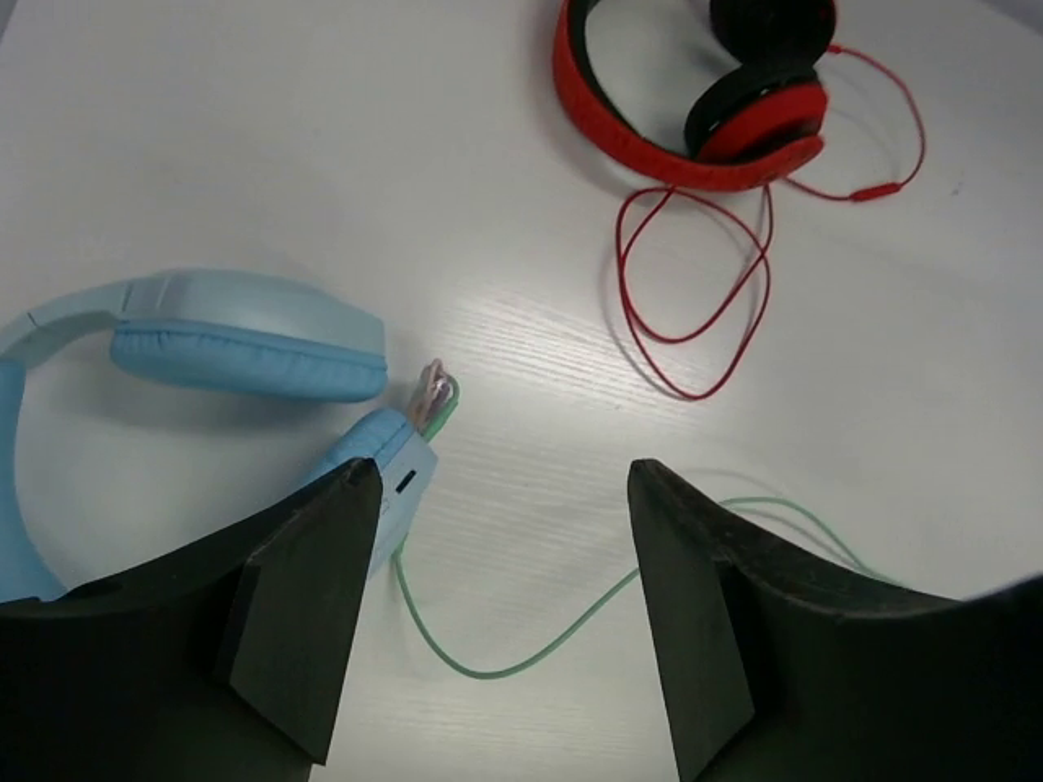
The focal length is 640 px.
The camera sees the ear cup located at (770, 105) at a depth of 37.3 centimeters.
The real-world width of the ear cup located at (770, 105) is close to 5.2 centimeters.
The headphones located at (240, 333) sits 26.1 centimeters from the camera.
The straight-line distance between the headphones located at (240, 333) and the ear cup located at (770, 105) is 32.0 centimeters.
